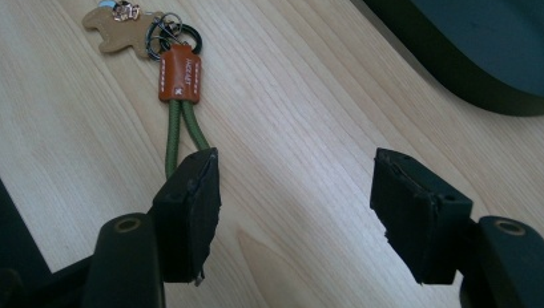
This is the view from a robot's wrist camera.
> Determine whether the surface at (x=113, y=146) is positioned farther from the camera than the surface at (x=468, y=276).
Yes
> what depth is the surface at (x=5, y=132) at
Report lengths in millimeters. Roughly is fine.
Approx. 182 millimeters
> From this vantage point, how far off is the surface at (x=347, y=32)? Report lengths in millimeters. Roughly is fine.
Approx. 203 millimeters
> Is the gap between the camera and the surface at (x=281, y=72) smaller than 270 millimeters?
Yes
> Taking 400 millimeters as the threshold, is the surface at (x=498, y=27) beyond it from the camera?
No
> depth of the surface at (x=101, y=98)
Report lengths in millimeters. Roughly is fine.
Approx. 188 millimeters
